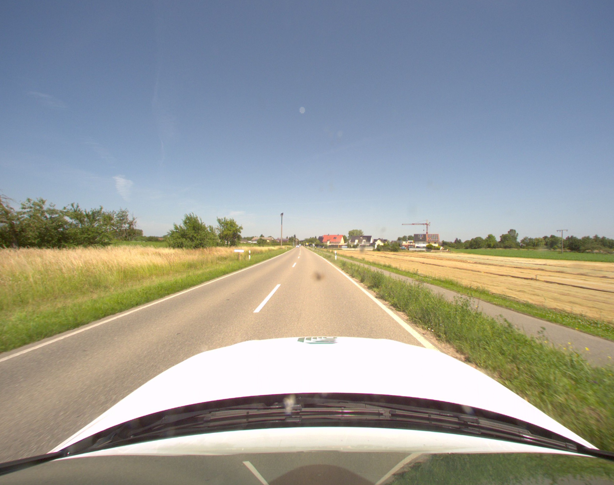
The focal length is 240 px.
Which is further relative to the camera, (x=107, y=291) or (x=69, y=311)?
(x=107, y=291)

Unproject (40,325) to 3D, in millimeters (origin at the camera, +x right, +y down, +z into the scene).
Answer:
(-4828, 1492, 4555)

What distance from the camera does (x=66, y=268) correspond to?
9.72 metres

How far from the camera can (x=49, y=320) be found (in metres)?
4.99

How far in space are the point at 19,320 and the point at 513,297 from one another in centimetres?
1670

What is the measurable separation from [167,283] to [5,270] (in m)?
5.14

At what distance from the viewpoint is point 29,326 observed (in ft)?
14.7

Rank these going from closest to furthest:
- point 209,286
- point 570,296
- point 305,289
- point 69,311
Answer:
point 69,311
point 305,289
point 209,286
point 570,296

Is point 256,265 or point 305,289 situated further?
point 256,265

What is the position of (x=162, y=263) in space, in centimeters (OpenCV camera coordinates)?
(-827, 119, 1423)

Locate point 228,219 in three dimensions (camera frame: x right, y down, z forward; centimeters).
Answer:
(-1375, -403, 4297)

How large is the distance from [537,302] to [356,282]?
25.8 ft

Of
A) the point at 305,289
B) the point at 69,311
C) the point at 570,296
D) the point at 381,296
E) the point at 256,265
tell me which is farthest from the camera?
the point at 256,265

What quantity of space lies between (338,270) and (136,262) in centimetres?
1066

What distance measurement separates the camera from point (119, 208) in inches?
2362

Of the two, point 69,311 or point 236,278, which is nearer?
point 69,311

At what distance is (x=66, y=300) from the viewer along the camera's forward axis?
751 centimetres

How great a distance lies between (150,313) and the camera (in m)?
5.69

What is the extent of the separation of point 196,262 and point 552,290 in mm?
22655

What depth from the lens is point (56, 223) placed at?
1839 centimetres

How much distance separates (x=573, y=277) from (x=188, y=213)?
41315mm

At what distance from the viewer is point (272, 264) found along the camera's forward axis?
19.9 m

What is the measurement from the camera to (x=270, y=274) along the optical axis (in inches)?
516
